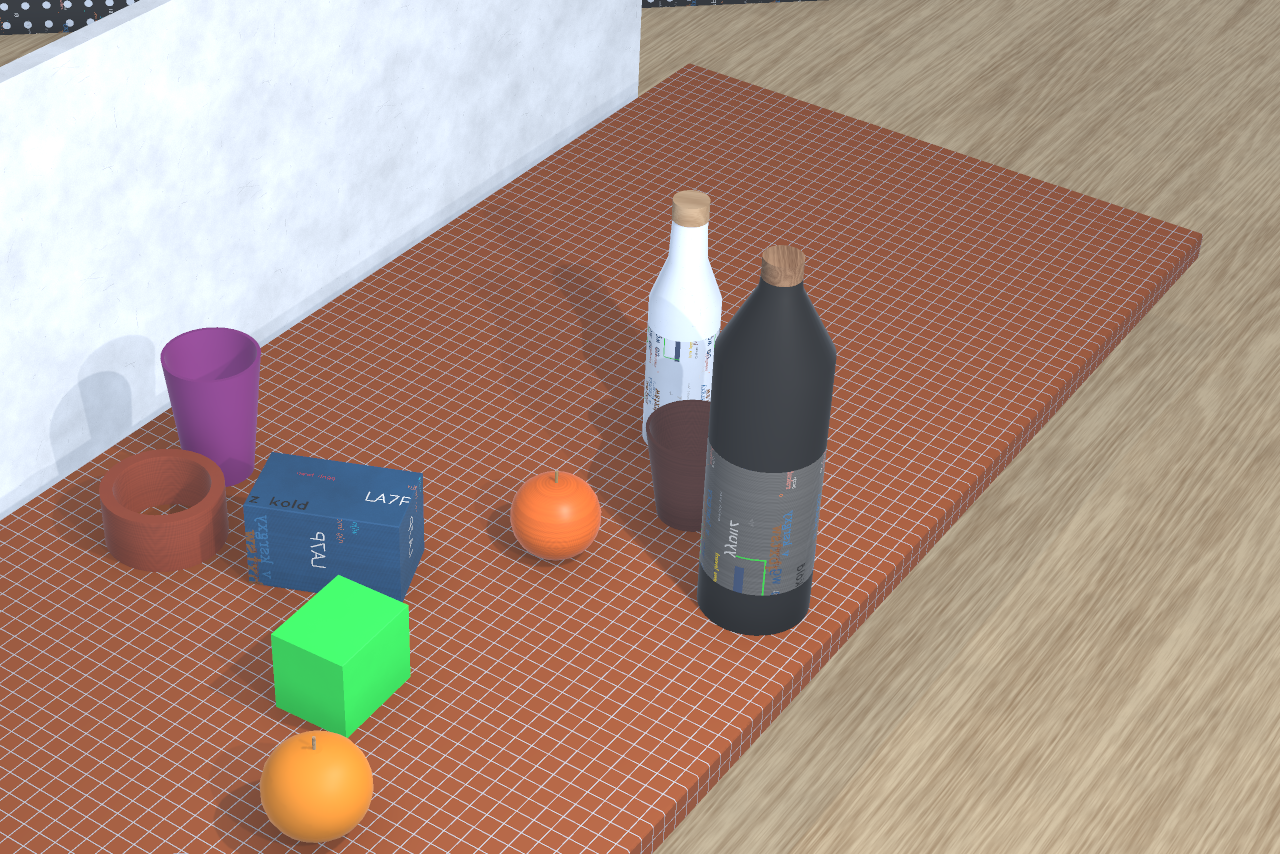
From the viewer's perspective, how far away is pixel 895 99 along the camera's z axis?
149.55 inches

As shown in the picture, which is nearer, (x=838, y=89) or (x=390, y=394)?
(x=390, y=394)

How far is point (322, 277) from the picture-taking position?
7.130 ft

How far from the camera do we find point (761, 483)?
1.627m

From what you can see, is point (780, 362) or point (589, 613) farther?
point (589, 613)

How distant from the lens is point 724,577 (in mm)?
1690

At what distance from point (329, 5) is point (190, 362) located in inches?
15.61

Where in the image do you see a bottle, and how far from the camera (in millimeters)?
(766, 454), 1612 millimeters

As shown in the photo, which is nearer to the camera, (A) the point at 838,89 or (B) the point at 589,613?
(B) the point at 589,613

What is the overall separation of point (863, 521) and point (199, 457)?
1.762ft

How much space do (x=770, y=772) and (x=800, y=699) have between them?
0.414 ft

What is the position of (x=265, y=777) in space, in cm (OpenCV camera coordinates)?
(-24.9, 23.3, 149.7)

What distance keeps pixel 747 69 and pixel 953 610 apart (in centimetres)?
143.7

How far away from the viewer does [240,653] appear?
167.3 centimetres

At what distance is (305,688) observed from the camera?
159.7 centimetres

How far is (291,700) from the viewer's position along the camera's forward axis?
1.613 m

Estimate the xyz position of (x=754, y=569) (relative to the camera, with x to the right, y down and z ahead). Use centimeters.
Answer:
(8.5, 10.6, 167.4)

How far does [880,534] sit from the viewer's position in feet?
5.969
